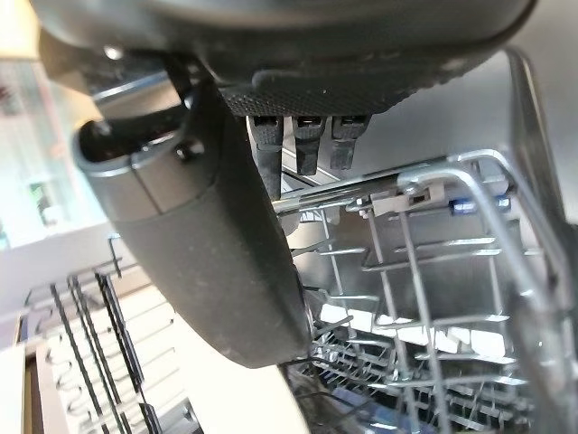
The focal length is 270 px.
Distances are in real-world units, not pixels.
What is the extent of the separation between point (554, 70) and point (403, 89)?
172mm

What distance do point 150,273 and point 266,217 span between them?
0.029 m

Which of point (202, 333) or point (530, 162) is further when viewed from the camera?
point (530, 162)

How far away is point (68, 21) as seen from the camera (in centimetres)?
4.0

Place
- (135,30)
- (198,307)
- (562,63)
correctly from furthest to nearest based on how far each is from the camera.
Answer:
(562,63) > (198,307) > (135,30)

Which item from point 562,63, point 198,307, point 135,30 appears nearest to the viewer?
point 135,30

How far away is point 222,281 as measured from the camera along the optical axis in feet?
0.204

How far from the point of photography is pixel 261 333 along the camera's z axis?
0.253 ft

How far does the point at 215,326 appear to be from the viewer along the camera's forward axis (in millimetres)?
72

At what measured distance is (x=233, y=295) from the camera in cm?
6.6

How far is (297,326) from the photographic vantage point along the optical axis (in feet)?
0.269

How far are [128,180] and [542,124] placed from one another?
22.9 centimetres

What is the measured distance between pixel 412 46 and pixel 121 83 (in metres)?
0.050

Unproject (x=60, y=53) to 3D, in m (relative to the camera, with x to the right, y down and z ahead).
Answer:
(-0.036, -0.027, 0.042)

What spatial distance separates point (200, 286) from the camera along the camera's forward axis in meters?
0.062

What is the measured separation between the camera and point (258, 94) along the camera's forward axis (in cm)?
6.5

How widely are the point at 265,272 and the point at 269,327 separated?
2.0 centimetres

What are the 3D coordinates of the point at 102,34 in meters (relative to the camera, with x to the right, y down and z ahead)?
(-0.027, -0.028, 0.040)

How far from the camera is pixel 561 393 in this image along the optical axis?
0.531ft

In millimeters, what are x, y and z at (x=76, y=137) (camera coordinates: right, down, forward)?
(-37, -15, 48)

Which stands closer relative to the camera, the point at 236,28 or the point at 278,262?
the point at 236,28

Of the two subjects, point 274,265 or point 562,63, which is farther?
point 562,63
